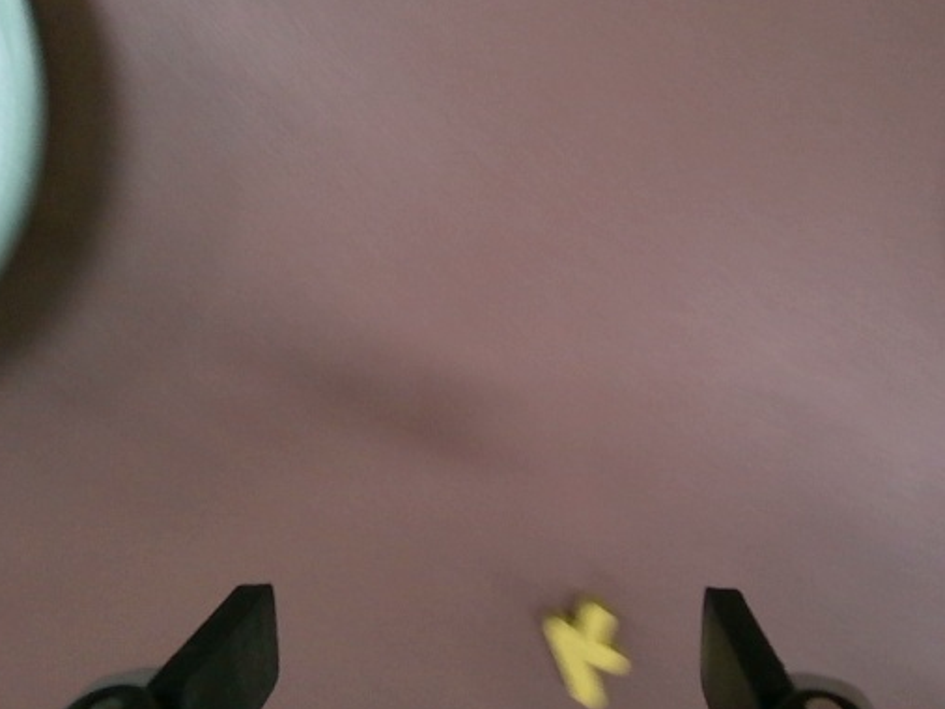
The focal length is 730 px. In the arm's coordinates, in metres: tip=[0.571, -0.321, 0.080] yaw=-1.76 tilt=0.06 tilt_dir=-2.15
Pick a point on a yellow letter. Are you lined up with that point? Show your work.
Yellow letter: pixel (583, 652)
Going straight down, the gripper lands at: (491, 507)
Gap right in the image ≈ 0.030 m
Gap up in the image ≈ -0.051 m
Image right, in the arm's axes = (cos(yaw), sin(yaw)) = (cos(-1.76), sin(-1.76)) = (-0.188, -0.982)
Image up, in the arm's axes = (-sin(yaw), cos(yaw)) = (0.982, -0.188)
Move = gap right · image right + gap up · image up = 0.030 · (-0.188, -0.982) + (-0.051) · (0.982, -0.188) = (-0.056, -0.020) m
New position = tip + move = (0.571, -0.321) + (-0.056, -0.020) = (0.515, -0.341) m
Length of the move = √((-0.056)² + (-0.020)²) = 0.059 m
Lined up (within 0.02 m)? 0.059 ≥ 0.02, so no
